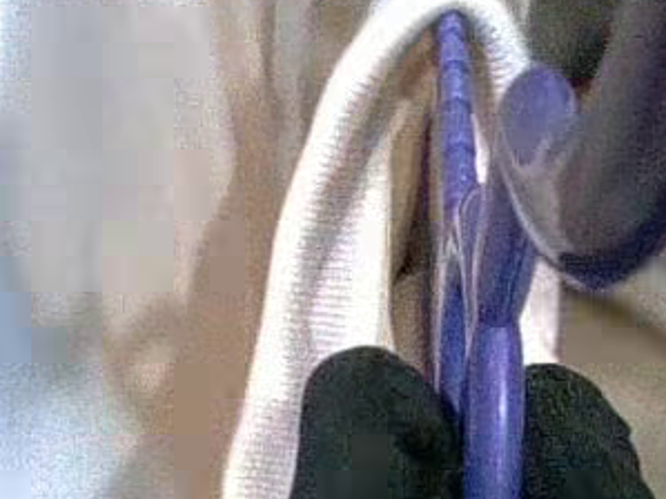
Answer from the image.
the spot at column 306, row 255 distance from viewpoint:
5.1 inches
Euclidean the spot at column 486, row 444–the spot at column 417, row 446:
0.2 inches
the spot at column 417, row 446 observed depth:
2.8 inches
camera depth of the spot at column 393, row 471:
2.7 inches
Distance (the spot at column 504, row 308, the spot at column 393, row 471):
0.7 inches
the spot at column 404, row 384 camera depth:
3.1 inches
